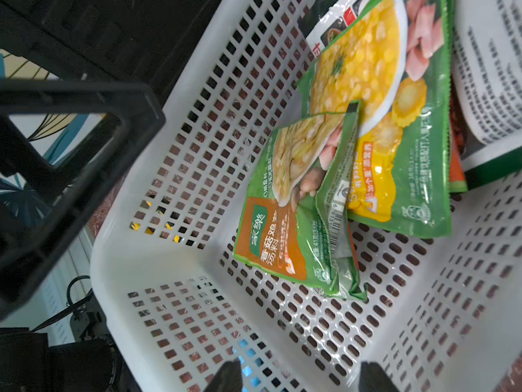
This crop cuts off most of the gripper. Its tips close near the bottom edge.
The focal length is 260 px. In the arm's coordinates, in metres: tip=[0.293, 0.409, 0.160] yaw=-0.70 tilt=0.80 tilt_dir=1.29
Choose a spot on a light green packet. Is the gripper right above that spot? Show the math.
Light green packet: at (293, 232)
Where the gripper would land: (365, 331)
Offset right in the picture ≈ -0.034 m
Offset up in the picture ≈ 0.067 m
Picture right, in the arm's axes = (cos(yaw), sin(yaw)) = (cos(-0.70), sin(-0.70)) = (0.765, -0.644)
Picture up, in the arm's axes = (-sin(yaw), cos(yaw)) = (0.644, 0.765)
Move = offset right × picture right + offset up × picture up = -0.034 × (0.765, -0.644) + 0.067 × (0.644, 0.765) = (0.017, 0.073) m
New position = tip + move = (0.293, 0.409) + (0.017, 0.073) = (0.310, 0.482) m
Distance to move = √(0.017² + 0.073²) = 0.075 m
Lined up (within 0.02 m)? 0.075 ≥ 0.02, so no
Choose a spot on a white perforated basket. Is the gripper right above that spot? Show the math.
White perforated basket: at (466, 293)
Where the gripper would land: (365, 331)
Offset right in the picture ≈ 0.066 m
Offset up in the picture ≈ 0.028 m
Picture right, in the arm's axes = (cos(yaw), sin(yaw)) = (cos(-0.70), sin(-0.70)) = (0.765, -0.644)
Picture up, in the arm's axes = (-sin(yaw), cos(yaw)) = (0.644, 0.765)
Move = offset right × picture right + offset up × picture up = 0.066 × (0.765, -0.644) + 0.028 × (0.644, 0.765) = (0.069, -0.021) m
New position = tip + move = (0.293, 0.409) + (0.069, -0.021) = (0.362, 0.388) m
Distance to move = √(0.069² + (-0.021)²) = 0.072 m
Lined up (within 0.02 m)? 0.072 ≥ 0.02, so no
